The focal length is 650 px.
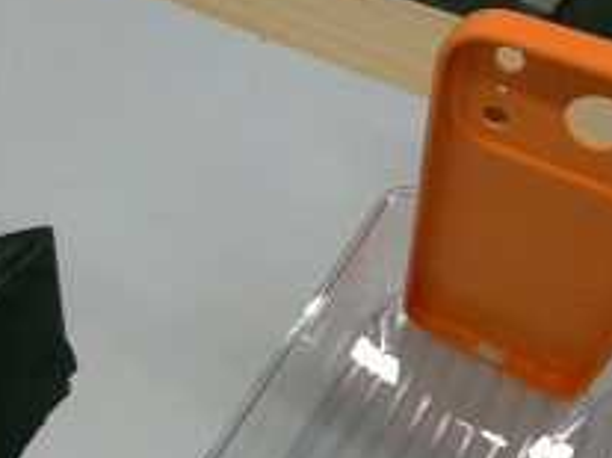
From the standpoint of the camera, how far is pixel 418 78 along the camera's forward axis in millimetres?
389

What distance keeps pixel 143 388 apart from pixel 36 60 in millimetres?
229

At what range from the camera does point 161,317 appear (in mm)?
287

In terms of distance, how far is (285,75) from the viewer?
14.46 inches

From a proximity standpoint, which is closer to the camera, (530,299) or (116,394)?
(530,299)

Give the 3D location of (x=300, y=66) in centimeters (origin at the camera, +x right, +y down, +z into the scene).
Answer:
(-0.3, -9.5, 37.1)

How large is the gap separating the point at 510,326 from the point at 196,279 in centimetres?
13.8

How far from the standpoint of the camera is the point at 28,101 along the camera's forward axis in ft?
1.207

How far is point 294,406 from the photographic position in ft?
0.856

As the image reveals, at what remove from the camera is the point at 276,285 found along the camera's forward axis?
29.3 centimetres

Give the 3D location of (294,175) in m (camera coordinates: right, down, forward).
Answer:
(-0.006, -0.027, 0.326)

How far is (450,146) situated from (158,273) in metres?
0.162

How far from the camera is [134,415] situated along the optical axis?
10.36 inches

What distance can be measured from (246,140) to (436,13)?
17.3 cm

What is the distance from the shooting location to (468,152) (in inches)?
7.42

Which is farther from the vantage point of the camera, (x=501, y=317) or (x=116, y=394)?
(x=116, y=394)

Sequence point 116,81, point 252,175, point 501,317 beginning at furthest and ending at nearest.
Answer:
point 116,81, point 252,175, point 501,317
